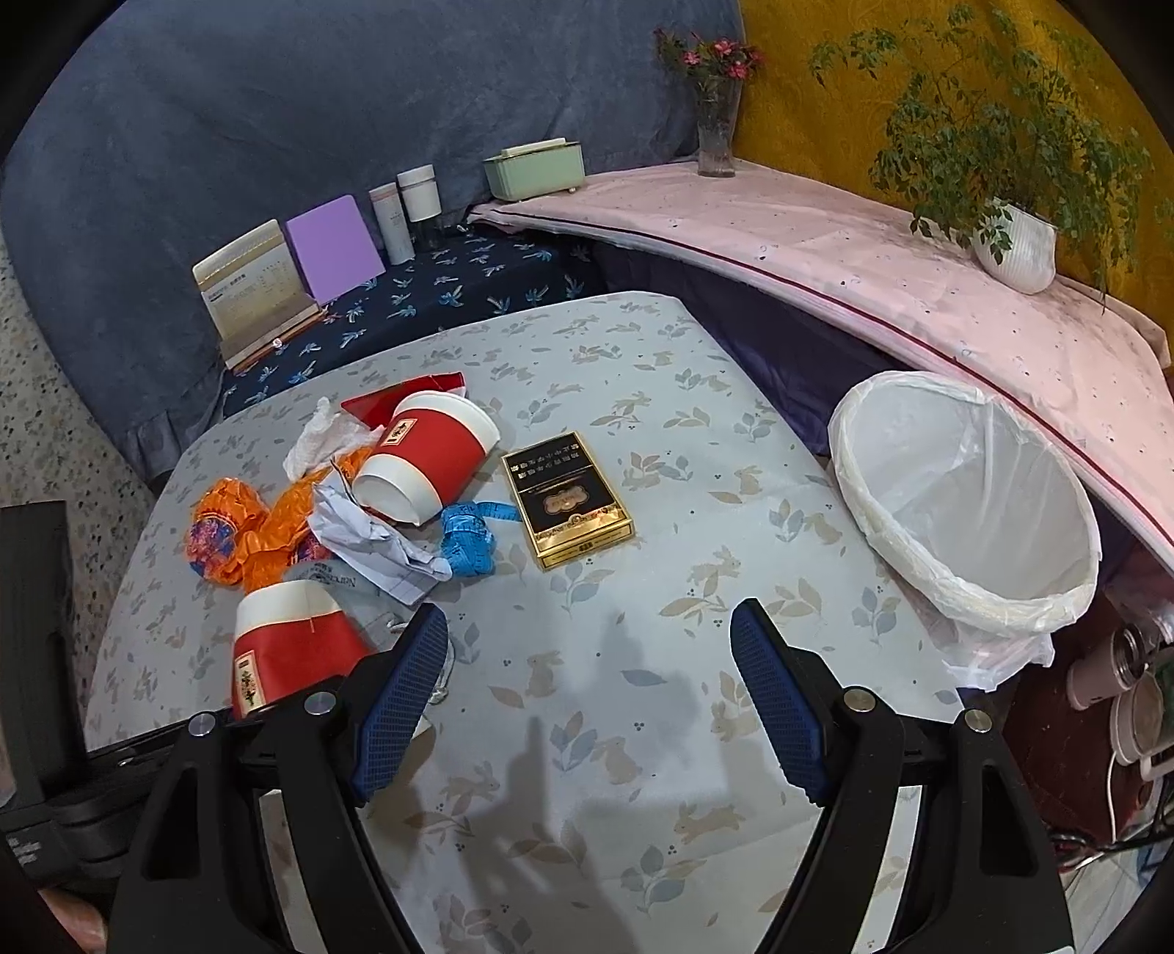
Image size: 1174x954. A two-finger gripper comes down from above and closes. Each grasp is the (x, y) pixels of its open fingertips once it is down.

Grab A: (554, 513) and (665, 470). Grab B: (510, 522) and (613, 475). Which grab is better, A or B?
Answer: B

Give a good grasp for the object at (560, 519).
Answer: [[503, 520], [619, 475]]

